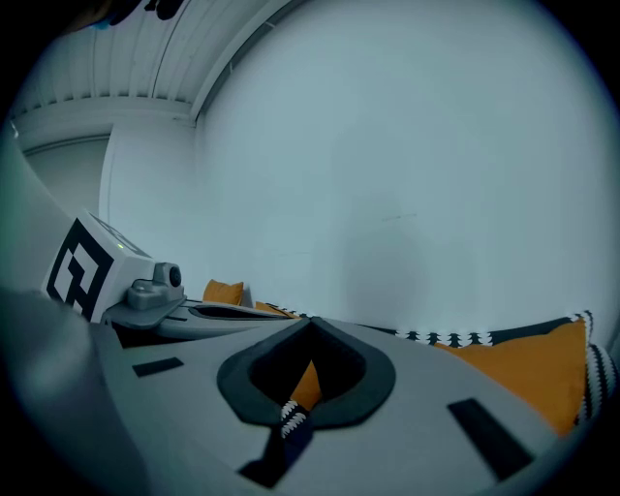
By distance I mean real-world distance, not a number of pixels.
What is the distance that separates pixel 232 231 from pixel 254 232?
0.28m

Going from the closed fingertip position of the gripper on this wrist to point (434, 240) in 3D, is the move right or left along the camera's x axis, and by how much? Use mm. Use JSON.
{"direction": "right", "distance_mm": 346}

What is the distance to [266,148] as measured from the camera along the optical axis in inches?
25.95

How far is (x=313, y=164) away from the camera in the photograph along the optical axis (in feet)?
1.71

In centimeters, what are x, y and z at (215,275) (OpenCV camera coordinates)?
(-95.8, 29.2, 129.7)

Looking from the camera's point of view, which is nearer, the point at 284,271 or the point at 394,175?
the point at 394,175

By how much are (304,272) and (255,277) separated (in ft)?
1.33

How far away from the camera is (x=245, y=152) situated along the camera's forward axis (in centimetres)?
77.1

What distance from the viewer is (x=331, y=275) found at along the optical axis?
0.55 m

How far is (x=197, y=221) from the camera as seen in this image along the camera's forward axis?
4.378ft

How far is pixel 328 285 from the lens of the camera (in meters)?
0.56

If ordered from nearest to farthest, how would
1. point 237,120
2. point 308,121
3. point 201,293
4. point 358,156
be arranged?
point 358,156, point 308,121, point 237,120, point 201,293

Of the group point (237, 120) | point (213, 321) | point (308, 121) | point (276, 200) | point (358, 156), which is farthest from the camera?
point (237, 120)

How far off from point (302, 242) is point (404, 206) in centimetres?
39.8

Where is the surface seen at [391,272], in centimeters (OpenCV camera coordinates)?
(25.0, 8.2, 41.9)

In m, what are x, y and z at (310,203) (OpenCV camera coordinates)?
(-0.004, -0.166, 0.558)

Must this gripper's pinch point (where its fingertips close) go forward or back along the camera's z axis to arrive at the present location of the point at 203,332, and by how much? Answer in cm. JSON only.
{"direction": "back", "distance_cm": 4.2}

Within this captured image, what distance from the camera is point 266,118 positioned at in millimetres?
631

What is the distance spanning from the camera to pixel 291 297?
0.70 metres

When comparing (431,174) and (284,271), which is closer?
(431,174)

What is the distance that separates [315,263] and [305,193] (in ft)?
0.94

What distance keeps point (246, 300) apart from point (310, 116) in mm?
1166

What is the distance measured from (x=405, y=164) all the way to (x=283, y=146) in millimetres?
522

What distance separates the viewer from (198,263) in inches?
51.40

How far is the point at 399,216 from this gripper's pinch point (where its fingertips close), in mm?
407

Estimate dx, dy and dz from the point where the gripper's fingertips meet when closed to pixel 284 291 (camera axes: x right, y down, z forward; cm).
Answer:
(-13.3, 17.7, 62.3)

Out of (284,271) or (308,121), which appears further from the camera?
(284,271)
